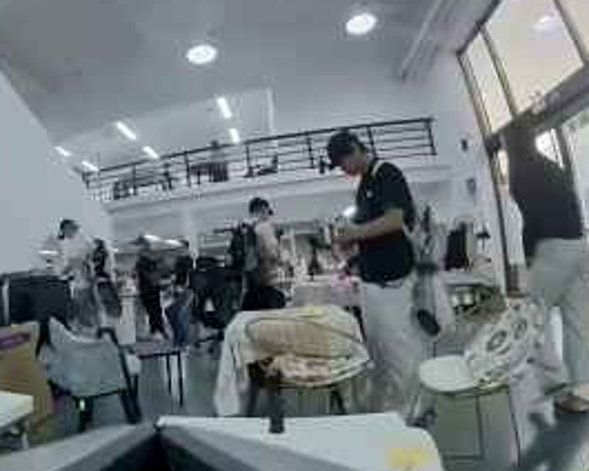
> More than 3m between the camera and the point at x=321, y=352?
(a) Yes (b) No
b
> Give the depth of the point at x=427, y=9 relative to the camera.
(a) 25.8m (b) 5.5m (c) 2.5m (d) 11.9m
b
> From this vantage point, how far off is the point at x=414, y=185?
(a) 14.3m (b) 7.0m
b
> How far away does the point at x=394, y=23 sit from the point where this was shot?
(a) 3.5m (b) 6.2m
b
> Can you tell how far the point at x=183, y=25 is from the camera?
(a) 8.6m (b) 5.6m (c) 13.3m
b
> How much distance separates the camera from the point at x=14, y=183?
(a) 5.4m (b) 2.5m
b
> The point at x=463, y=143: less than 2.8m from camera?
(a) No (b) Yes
a
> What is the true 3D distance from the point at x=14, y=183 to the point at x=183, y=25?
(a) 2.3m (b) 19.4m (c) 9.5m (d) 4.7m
d
